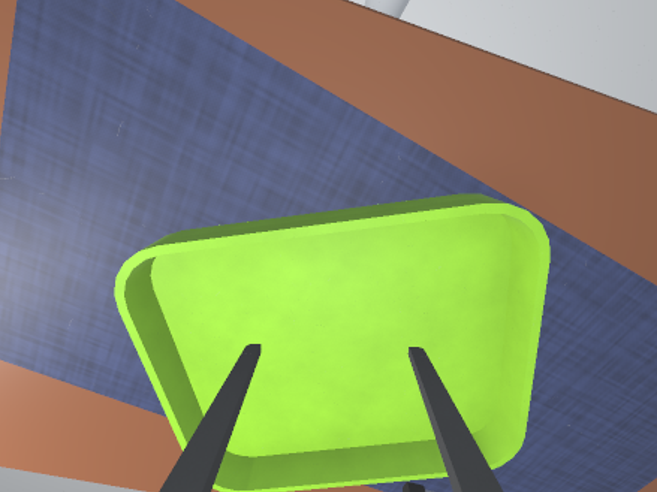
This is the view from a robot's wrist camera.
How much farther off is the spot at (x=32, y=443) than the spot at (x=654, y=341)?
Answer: 2.0 inches
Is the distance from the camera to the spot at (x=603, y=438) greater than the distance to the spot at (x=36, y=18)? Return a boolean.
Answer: true
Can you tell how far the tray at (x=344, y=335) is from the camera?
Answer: 9.8 inches
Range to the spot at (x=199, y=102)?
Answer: 7.3 inches
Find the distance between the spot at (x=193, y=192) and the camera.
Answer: 8.2 inches
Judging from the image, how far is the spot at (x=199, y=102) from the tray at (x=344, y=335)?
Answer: 8.3 inches
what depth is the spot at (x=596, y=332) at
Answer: 9.8 inches
